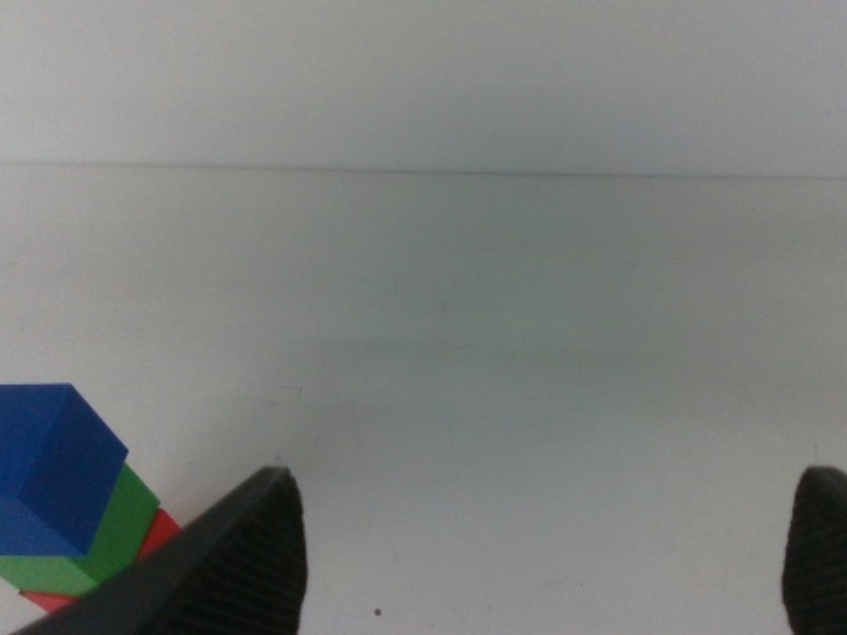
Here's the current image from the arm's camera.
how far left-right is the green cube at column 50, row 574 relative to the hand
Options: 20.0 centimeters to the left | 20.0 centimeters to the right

20.0 centimeters to the left

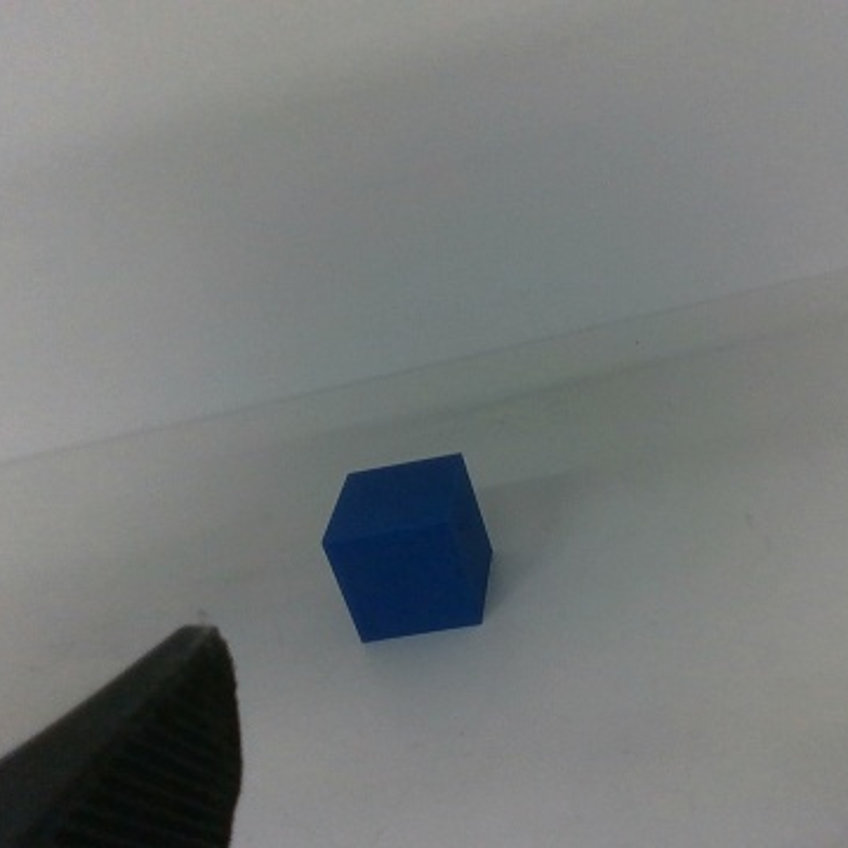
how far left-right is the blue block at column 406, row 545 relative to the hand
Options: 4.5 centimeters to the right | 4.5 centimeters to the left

4.5 centimeters to the left

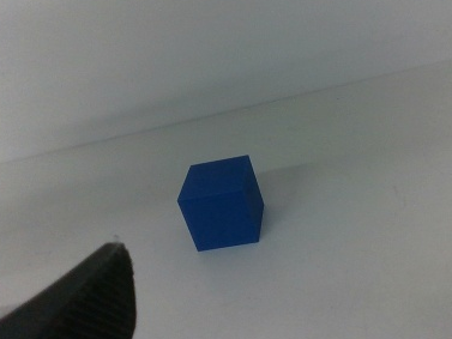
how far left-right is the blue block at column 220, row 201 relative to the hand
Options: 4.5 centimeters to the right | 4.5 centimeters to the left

4.5 centimeters to the left

